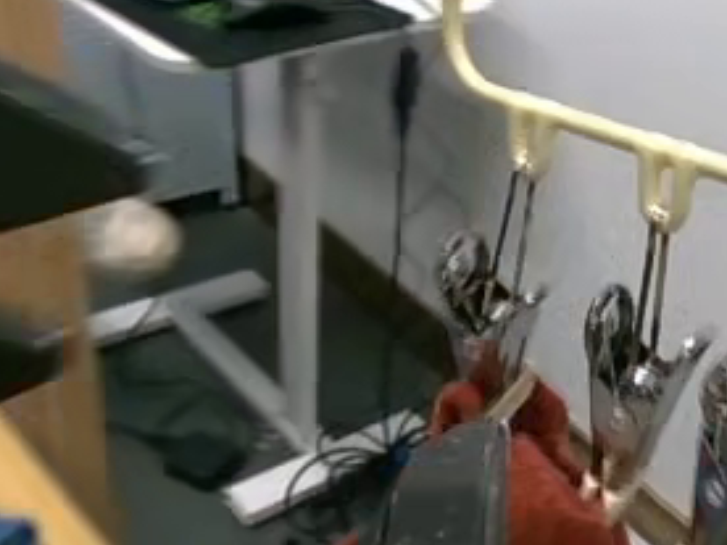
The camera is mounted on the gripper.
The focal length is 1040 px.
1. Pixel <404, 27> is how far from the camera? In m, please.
1.097 metres.
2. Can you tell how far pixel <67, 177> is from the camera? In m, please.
0.153 metres.
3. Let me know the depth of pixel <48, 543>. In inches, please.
17.0 inches.
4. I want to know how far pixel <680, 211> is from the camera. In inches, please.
8.2 inches.
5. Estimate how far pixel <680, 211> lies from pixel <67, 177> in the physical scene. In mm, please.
121 millimetres.
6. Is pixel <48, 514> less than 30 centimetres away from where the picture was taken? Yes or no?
No.
